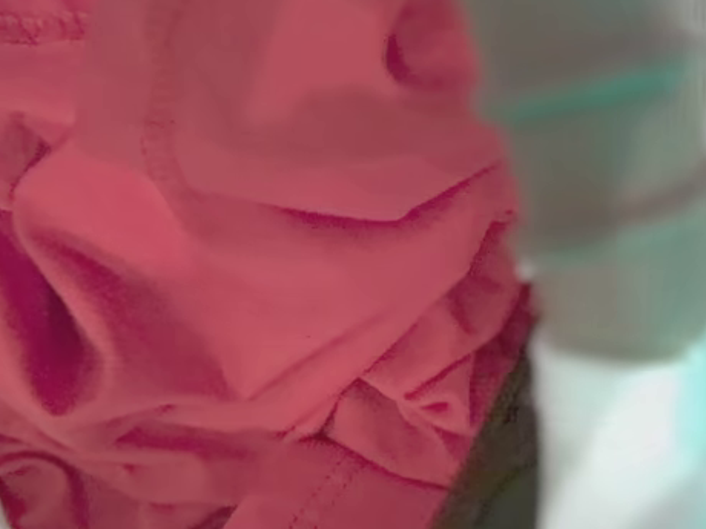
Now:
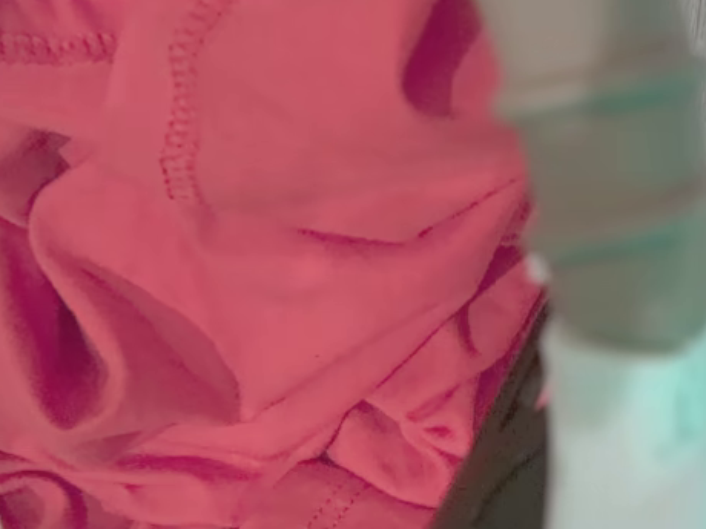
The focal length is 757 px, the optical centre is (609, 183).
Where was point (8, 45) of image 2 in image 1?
moved
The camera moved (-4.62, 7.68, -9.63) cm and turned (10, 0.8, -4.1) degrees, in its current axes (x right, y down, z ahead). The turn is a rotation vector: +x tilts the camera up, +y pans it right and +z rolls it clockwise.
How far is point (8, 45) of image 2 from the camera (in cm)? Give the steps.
Same point in image 1: it moved, so can't triangulate
Estimated depth ≈ 13.5 cm
